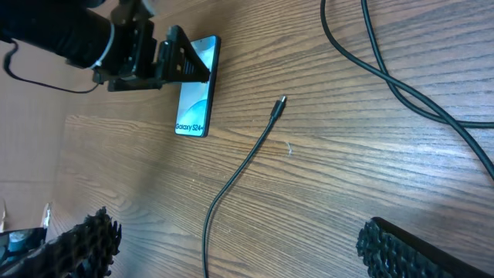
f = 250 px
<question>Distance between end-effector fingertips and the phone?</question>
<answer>I'd put it at 31.9 cm.</answer>
